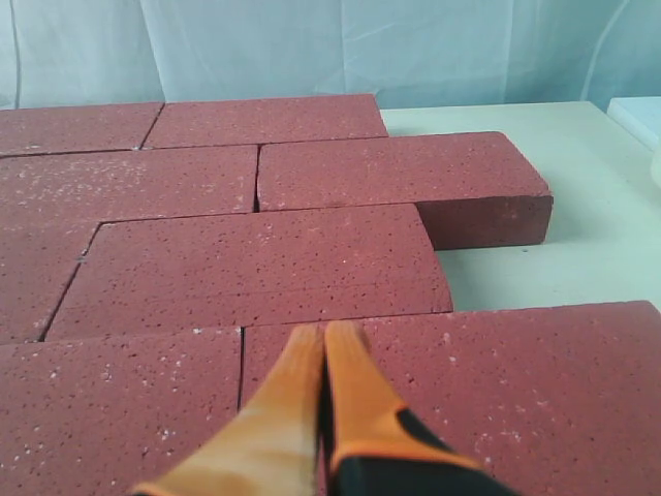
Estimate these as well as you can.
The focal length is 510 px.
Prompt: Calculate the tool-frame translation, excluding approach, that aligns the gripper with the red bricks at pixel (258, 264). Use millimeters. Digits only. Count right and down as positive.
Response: -44, 70

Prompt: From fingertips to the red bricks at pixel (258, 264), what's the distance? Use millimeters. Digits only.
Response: 224

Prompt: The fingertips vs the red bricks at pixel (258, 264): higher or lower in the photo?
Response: lower

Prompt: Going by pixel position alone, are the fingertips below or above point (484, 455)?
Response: above

